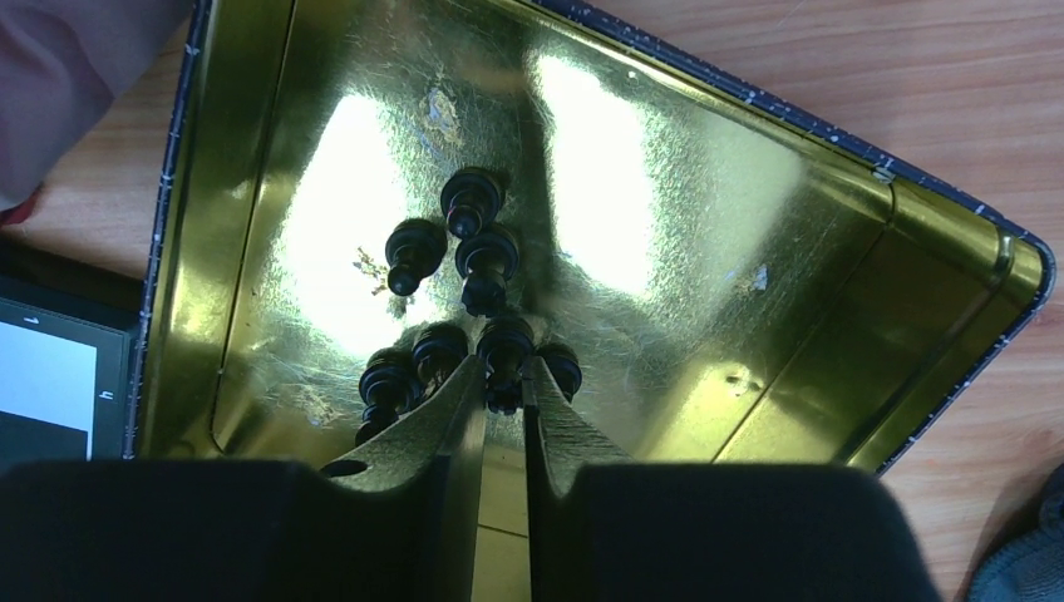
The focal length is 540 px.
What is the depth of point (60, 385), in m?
0.156
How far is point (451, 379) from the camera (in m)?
0.121
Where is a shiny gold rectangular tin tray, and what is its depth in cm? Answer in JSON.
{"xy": [604, 188], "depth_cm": 14.8}
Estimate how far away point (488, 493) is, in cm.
19.8
